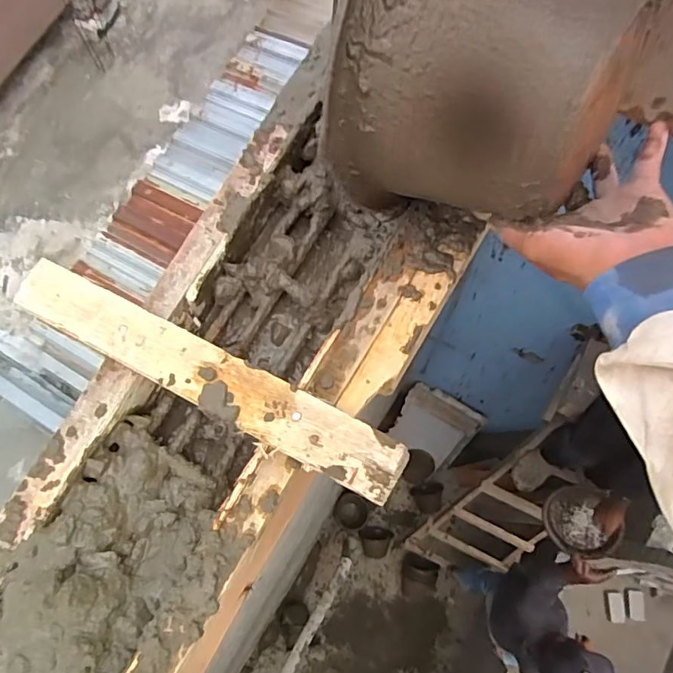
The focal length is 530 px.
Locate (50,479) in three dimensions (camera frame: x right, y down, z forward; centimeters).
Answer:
(-27.3, 13.9, 48.9)

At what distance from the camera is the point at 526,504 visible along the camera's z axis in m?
2.377

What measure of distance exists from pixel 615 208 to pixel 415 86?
177mm

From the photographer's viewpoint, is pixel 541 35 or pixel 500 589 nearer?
pixel 541 35

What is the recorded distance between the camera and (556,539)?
1.738 m

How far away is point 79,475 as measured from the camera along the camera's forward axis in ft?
1.639

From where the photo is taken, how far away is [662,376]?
326mm

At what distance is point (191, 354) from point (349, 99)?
0.798 ft

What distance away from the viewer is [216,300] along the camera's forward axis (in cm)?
58.1

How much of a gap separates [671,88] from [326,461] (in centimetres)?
93.8

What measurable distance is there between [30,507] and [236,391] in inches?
9.02

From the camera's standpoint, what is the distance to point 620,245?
37.6 centimetres

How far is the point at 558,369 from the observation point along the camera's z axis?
8.167 ft

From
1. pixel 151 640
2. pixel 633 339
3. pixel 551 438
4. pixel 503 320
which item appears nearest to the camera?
pixel 633 339

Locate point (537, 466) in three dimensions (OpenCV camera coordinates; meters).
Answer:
(0.770, 0.510, 2.001)

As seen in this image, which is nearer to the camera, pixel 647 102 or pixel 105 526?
pixel 105 526

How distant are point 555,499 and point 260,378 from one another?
5.208 ft

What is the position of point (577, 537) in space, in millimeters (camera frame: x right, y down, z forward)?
(790, 669, 1677)

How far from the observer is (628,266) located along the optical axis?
368mm

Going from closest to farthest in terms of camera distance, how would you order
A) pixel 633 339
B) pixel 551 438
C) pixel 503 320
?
1. pixel 633 339
2. pixel 551 438
3. pixel 503 320

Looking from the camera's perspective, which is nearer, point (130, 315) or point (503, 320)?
point (130, 315)

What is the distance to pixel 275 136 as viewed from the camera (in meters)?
0.613

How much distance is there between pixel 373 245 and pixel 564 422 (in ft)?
5.433
